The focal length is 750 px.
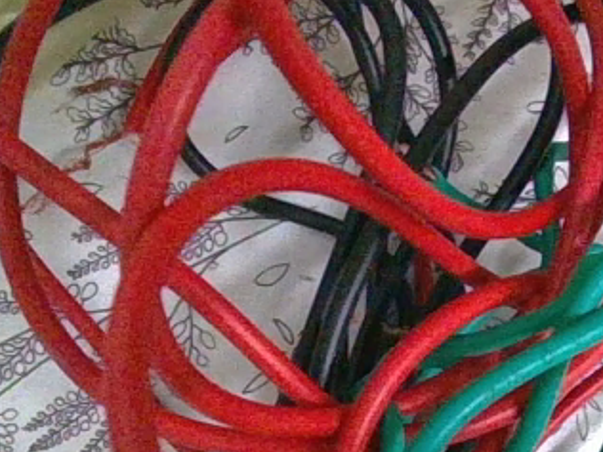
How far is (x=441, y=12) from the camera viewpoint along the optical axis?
14.7 cm

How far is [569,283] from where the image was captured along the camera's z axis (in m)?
0.090

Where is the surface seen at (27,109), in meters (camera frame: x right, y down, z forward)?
(-0.049, -0.021, 0.139)

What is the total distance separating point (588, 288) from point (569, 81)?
2.8 cm

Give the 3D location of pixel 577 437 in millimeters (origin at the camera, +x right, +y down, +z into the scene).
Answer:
(48, 37, 125)

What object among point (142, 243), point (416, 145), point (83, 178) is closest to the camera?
point (142, 243)

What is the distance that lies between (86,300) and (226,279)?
24 millimetres

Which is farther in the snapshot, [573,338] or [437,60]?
[437,60]

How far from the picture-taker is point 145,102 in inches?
5.25

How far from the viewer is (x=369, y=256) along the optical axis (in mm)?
101

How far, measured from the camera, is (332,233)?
13.2cm

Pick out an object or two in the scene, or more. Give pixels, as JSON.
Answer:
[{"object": "cables", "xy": [363, 191]}]

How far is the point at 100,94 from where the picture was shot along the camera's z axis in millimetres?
140

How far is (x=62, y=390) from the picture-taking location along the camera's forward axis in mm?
125

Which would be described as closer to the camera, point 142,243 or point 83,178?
point 142,243

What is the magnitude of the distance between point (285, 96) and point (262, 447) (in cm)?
7.4

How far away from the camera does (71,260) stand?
131mm

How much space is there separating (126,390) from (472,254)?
74mm
